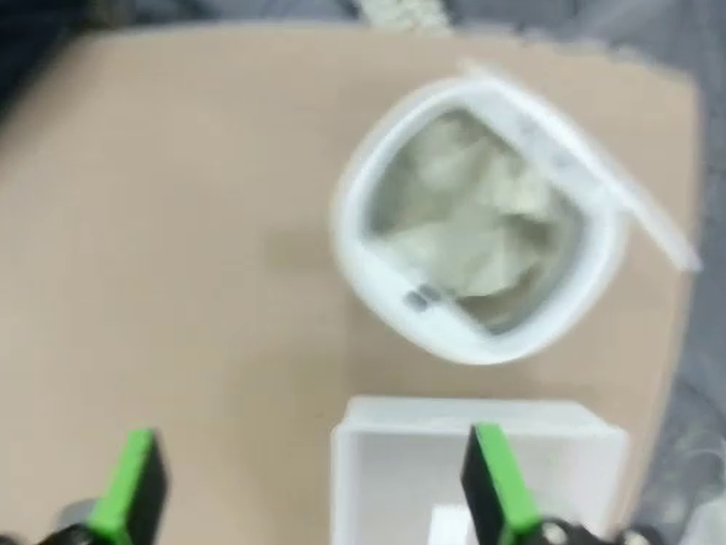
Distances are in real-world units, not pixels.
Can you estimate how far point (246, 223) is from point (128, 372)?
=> approximately 16.6 centimetres
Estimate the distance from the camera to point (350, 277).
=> approximately 39.9 centimetres
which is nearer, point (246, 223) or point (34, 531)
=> point (246, 223)
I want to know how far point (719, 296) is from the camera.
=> approximately 125.5 centimetres
